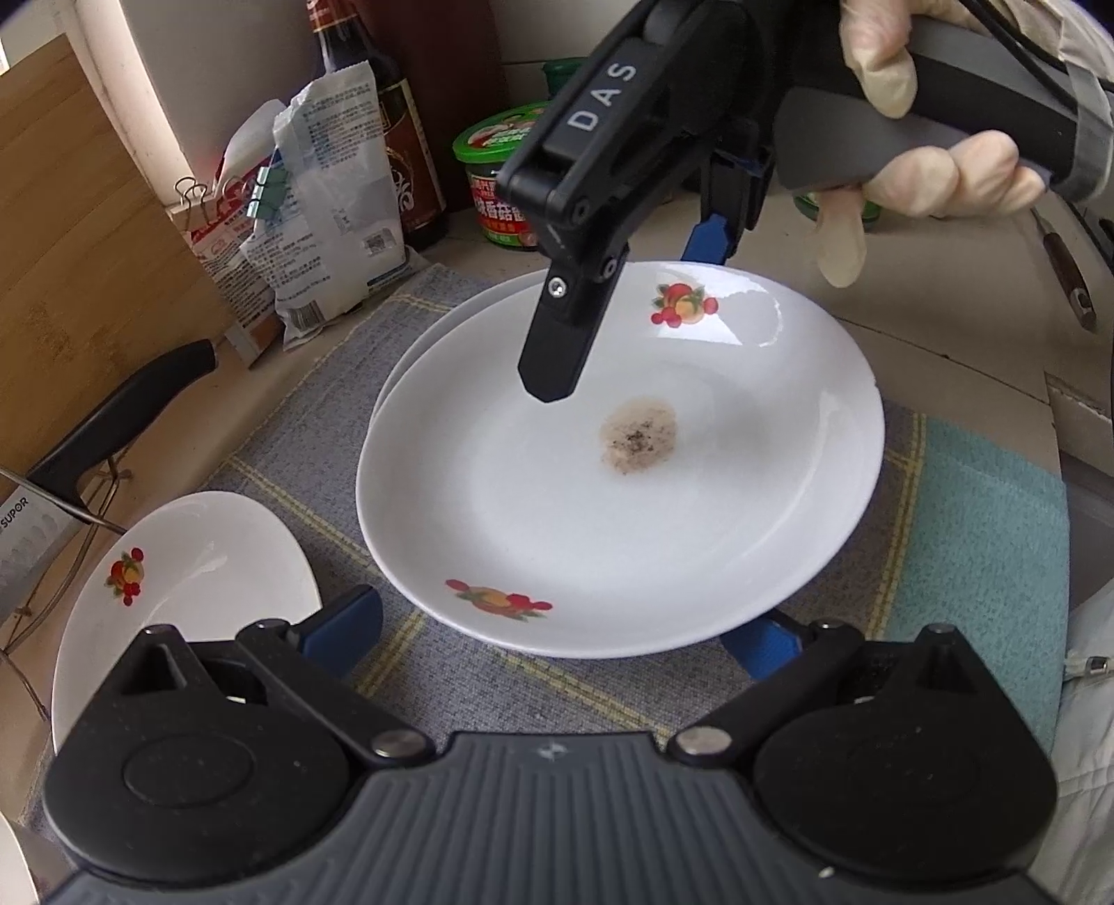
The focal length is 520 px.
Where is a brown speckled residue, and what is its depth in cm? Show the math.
Pixel: (639, 446)
Edge pixels: (600, 441), (677, 430)
Span in the image = sqrt((677 - 600)^2 + (441 - 430)^2) = 78 px
Real span: about 2.7 cm
Depth = focal length * real span / span in the image = 520 * 2.7 / 78 = 18.0 cm
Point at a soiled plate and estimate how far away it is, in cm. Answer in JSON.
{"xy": [627, 502], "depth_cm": 16.3}
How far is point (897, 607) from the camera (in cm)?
15.2
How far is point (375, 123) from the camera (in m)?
0.249
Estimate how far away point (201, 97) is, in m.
0.228
